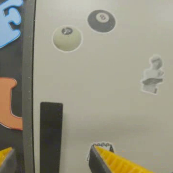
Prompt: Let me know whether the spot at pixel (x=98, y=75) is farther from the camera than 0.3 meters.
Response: nope

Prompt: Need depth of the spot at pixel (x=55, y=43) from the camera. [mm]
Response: ~239 millimeters

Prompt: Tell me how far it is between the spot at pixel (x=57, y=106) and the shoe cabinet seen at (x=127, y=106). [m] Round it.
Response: ~0.11 meters

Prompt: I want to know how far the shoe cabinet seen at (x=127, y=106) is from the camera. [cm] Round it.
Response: ~24 centimeters

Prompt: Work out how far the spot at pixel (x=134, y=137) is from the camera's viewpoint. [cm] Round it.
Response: ~24 centimeters

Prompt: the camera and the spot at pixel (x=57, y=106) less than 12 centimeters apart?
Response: nope

